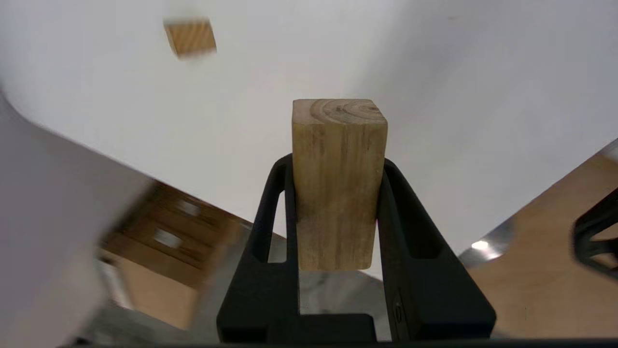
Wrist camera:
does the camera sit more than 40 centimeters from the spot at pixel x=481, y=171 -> no
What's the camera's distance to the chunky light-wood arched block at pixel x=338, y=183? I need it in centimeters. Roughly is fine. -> 10 centimeters
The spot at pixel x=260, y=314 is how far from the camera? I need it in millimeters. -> 64 millimeters
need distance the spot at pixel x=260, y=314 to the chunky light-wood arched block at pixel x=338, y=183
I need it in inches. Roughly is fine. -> 2 inches
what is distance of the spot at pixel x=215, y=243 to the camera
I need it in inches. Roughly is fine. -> 40 inches
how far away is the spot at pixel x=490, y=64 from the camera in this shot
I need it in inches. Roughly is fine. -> 9 inches
